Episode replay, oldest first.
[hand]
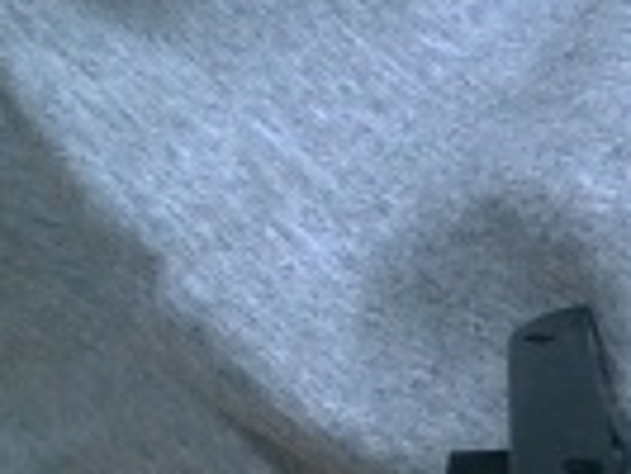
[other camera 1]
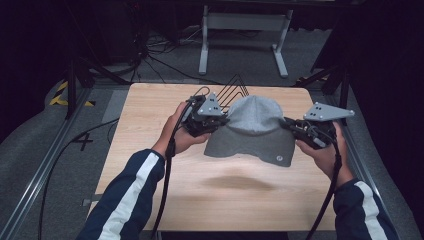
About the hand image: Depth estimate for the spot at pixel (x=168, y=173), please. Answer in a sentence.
The spot at pixel (x=168, y=173) has a depth from the camera of 6.3 inches.
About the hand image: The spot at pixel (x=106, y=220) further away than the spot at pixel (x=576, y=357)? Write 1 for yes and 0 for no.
1
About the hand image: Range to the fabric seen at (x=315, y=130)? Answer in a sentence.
The fabric seen at (x=315, y=130) has a depth from the camera of 6.5 inches.
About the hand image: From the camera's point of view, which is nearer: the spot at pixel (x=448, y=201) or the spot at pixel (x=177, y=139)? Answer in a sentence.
In the depth comparison of the spot at pixel (x=448, y=201) and the spot at pixel (x=177, y=139), the closer one is the spot at pixel (x=448, y=201).
